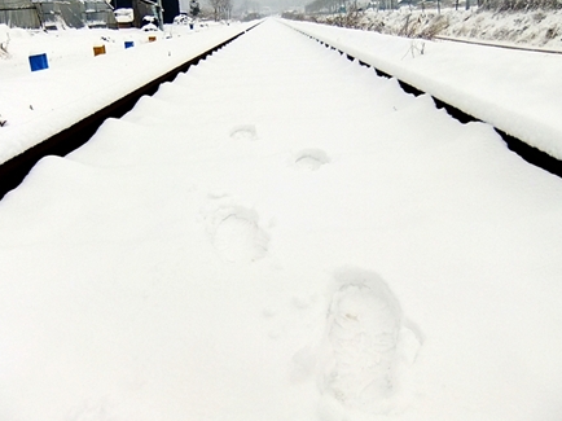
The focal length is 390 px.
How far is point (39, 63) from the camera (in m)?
5.824
